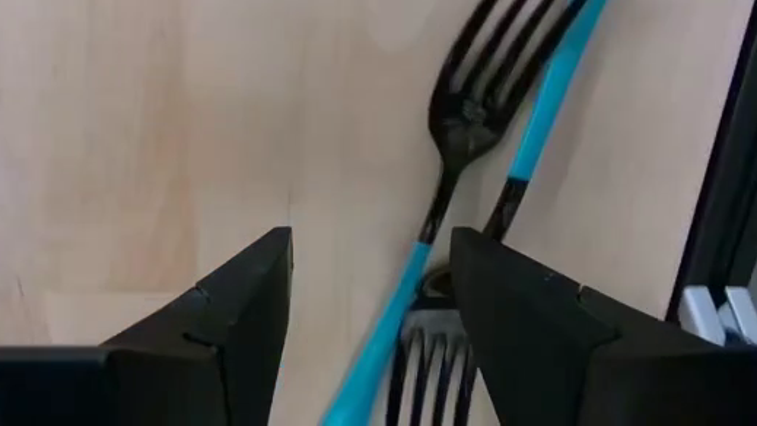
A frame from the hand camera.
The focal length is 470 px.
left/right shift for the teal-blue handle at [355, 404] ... left by 0.3 centimeters
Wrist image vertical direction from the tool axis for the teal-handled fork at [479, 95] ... up
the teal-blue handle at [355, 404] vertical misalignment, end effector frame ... down by 6.8 centimeters
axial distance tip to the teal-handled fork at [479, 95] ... 2.5 centimeters
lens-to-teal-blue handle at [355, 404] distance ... 15.1 centimeters
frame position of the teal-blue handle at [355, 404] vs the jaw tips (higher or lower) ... lower
